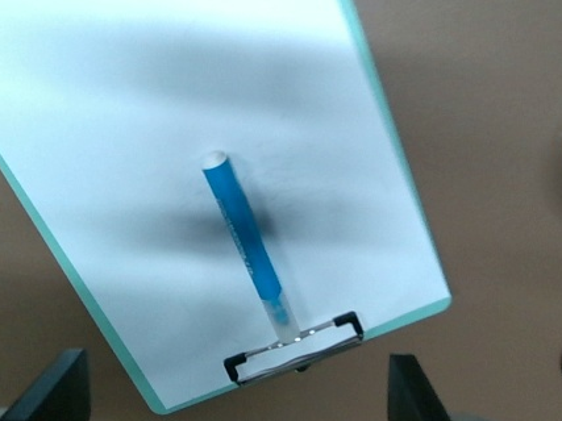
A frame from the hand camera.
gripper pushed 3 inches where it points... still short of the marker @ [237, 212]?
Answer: yes
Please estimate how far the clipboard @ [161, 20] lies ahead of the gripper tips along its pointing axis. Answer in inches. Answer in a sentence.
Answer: Along where the gripper points, the separation between its tips and the clipboard @ [161, 20] is 5.1 inches.
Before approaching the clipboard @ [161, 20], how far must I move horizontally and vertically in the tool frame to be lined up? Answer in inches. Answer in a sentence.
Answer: The sideways and vertical offset from the gripper's axis to the clipboard @ [161, 20] is 2.0 inches left and 5.2 inches up.
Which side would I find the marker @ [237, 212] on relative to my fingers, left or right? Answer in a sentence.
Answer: Aligning the TCP with the marker @ [237, 212] requires a shift to the left.
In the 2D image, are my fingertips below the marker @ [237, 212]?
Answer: Yes.
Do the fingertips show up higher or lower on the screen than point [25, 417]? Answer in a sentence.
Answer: In the image, the fingertips appear higher than point [25, 417].
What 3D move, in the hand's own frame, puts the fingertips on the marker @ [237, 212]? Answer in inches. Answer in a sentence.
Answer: In the end effector's own frame, reaching the marker @ [237, 212] takes a move of 0.4 inches left, 1.0 inches up and 5.6 inches forward.
